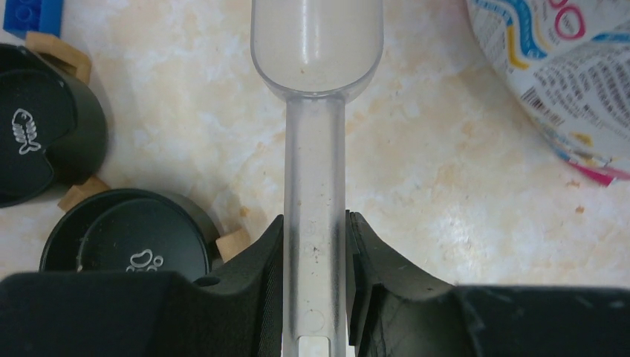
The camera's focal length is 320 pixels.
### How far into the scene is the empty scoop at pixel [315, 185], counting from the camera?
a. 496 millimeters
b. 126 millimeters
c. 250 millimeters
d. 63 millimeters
b

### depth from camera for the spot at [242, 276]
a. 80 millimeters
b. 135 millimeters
a

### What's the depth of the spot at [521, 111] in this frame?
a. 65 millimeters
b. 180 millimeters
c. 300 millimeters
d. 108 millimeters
c

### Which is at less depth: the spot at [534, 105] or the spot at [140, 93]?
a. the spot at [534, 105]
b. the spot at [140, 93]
a

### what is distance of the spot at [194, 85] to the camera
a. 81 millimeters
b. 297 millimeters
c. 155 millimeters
b

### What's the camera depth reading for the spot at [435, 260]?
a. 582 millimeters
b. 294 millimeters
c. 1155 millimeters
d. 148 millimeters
b

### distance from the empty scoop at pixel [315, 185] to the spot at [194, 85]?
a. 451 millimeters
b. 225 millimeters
b

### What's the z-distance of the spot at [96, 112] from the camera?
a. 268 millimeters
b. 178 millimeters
a

